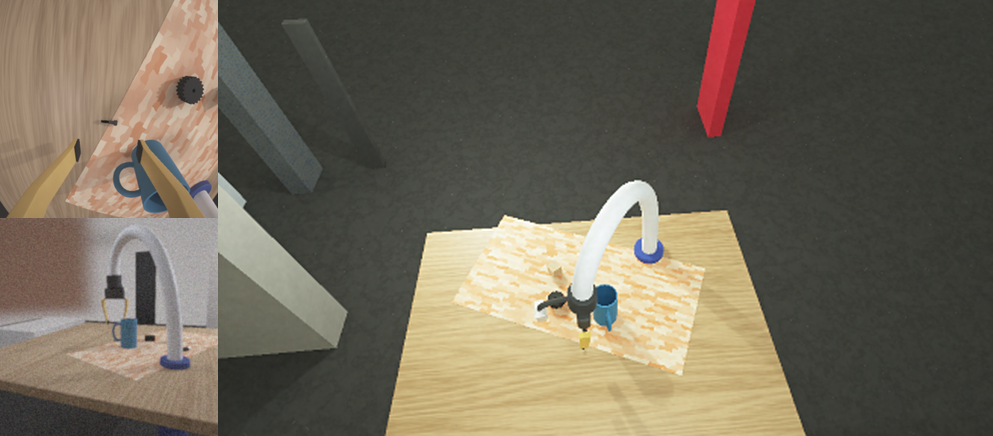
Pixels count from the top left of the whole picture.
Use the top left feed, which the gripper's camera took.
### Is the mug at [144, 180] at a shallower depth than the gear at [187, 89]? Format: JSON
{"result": true}

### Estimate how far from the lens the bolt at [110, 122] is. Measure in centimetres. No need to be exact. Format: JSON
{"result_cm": 21}

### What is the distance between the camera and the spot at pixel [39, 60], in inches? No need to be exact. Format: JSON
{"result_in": 8}

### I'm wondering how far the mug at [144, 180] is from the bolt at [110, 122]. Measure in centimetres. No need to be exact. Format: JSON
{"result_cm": 10}

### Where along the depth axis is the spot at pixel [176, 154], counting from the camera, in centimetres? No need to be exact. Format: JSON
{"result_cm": 24}

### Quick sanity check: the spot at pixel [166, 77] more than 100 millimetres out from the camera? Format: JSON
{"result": true}

